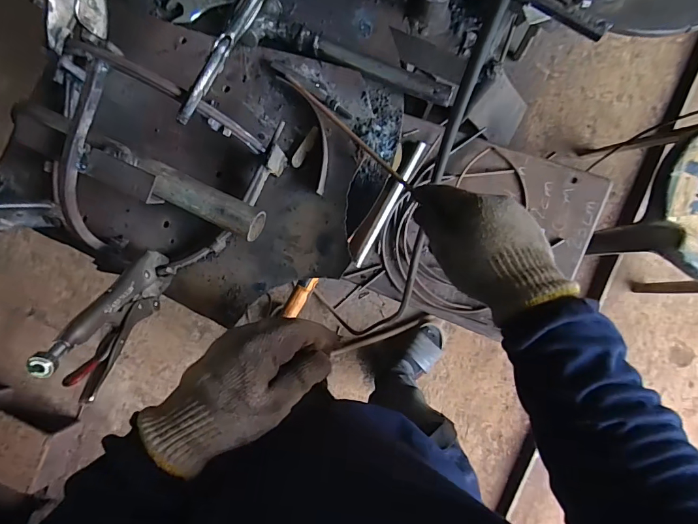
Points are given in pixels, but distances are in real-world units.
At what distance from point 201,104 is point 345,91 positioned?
6.20 inches

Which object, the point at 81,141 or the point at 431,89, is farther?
the point at 431,89

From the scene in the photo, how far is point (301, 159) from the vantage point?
42.4 centimetres

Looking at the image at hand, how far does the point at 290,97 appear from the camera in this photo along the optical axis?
0.437m

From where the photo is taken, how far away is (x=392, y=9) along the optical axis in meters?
0.465

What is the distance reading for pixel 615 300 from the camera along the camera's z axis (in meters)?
1.159

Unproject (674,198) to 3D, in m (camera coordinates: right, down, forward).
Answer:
(0.608, -0.119, 0.751)

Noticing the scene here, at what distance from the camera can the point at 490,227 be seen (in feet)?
1.049

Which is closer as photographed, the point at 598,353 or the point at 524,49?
the point at 598,353

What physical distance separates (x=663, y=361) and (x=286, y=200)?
1.253 metres

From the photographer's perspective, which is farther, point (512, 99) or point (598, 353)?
point (512, 99)

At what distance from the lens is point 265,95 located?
1.452 feet

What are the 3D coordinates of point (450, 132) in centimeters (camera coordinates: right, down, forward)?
(10.6, -13.4, 42.0)

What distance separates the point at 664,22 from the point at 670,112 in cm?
101.0

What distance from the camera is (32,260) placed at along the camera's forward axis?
1391 mm

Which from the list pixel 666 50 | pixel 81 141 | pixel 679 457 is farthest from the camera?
pixel 666 50

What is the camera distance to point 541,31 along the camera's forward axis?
3.918 feet

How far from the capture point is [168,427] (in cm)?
28.8

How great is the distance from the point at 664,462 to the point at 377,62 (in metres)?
0.420

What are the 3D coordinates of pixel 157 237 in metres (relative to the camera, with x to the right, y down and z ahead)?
(-0.212, -0.027, 0.444)

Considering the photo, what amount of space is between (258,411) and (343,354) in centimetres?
96.3

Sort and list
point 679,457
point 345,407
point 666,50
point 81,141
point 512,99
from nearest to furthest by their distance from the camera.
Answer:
point 679,457 → point 81,141 → point 345,407 → point 512,99 → point 666,50

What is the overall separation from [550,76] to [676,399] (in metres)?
1.019
